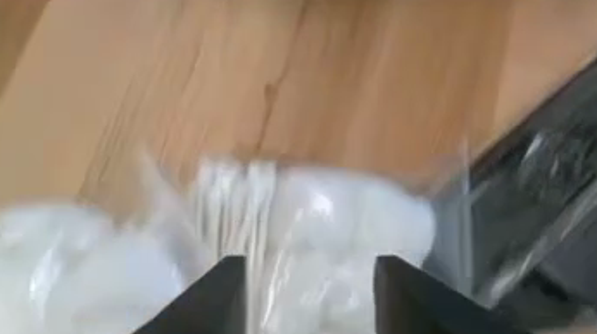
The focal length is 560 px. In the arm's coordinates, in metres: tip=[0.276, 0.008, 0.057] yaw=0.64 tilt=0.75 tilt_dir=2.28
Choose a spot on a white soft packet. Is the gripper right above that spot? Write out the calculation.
White soft packet: at (302, 298)
Going straight down, the gripper lands at: (317, 316)
Gap right in the image ≈ -0.004 m
Gap up in the image ≈ 0.005 m
Image right, in the arm's axes = (cos(yaw), sin(yaw)) = (cos(0.64), sin(0.64)) = (0.802, 0.597)
Image up, in the arm's axes = (-sin(yaw), cos(yaw)) = (-0.597, 0.802)
Move = gap right · image right + gap up · image up = -0.004 · (0.802, 0.597) + 0.005 · (-0.597, 0.802) = (-0.006, 0.002) m
Goal = tip + move = (0.276, 0.008) + (-0.006, 0.002) = (0.270, 0.010) m
Distance to move = √((-0.006)² + 0.002²) = 0.006 m
Lined up (within 0.02 m)? 0.006 < 0.02, so yes
